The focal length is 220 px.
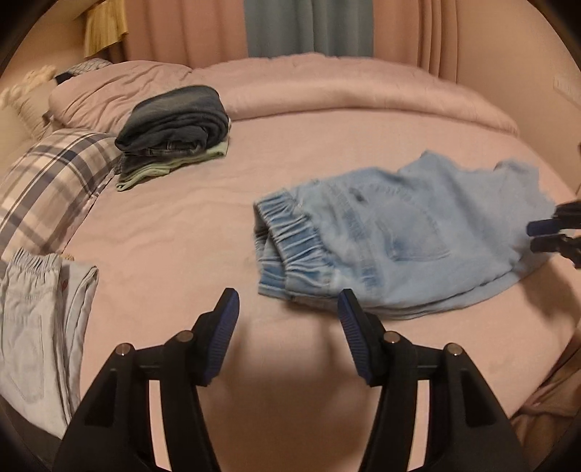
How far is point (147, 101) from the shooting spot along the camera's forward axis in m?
0.334

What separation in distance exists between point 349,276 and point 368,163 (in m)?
0.227

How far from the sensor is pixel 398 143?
35.1cm

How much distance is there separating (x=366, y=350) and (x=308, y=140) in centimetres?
35.7

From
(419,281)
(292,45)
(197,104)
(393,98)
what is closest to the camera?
(419,281)

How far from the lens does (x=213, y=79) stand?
67.5 centimetres

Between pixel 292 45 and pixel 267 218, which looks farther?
pixel 292 45

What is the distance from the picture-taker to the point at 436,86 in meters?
0.576

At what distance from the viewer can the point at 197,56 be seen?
2.845ft

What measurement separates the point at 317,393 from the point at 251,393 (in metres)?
0.042

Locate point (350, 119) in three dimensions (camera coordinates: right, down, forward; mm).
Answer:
(135, -264, 441)

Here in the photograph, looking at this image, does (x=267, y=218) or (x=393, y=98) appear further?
(x=393, y=98)

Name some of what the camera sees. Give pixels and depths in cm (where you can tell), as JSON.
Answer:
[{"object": "plaid pillow", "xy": [54, 174]}, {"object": "elastic waistband", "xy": [290, 236], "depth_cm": 14.3}, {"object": "pink bed sheet", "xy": [174, 232], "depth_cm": 22.5}]

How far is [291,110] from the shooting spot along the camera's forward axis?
0.474 metres

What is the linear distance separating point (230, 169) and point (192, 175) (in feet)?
0.201

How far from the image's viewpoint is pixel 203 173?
12.22 inches

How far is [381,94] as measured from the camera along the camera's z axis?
0.473 meters

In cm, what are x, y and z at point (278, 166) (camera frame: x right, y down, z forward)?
(-1.7, -9.7, 30.0)
